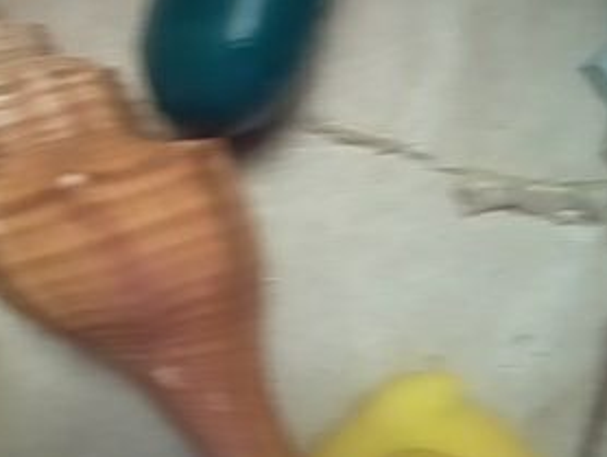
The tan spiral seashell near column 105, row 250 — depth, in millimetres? Approx. 79 mm
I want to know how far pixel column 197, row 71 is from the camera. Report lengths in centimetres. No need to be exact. Approx. 9 cm
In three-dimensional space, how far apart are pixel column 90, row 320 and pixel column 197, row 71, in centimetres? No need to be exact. Approx. 3 cm
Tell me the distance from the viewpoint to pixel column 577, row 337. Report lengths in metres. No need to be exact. Approx. 0.10 m
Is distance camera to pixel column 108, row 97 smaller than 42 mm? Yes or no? No
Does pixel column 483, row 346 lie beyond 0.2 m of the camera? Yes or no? No
